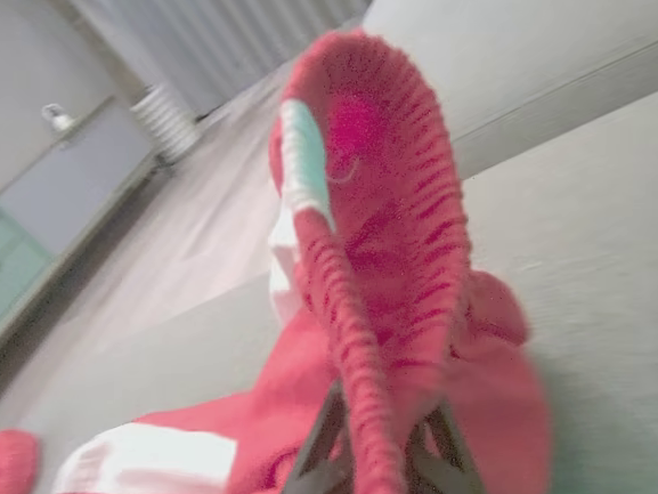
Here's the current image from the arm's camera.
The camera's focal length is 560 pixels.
What distance separates the ribbed red waistband from the camera? In mm, please. Just the number.
124
